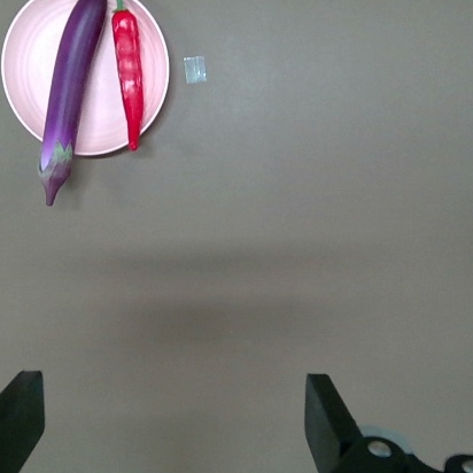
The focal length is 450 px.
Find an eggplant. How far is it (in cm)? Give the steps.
Location: (82, 31)
Opposite edges: (49, 91), (83, 98)
Span in pixels = √((83 − 49)² + (98 − 91)²) = 35 px
Real span ≈ 3.7 cm
Depth = focal length × real span / span in pixels = 450 × 3.7 / 35 = 47.6 cm
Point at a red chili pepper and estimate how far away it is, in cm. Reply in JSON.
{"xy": [125, 30], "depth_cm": 50.1}
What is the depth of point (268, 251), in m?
0.559
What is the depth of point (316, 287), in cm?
56.2
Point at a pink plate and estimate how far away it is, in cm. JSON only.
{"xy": [36, 30], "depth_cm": 52.2}
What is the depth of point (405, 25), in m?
0.516
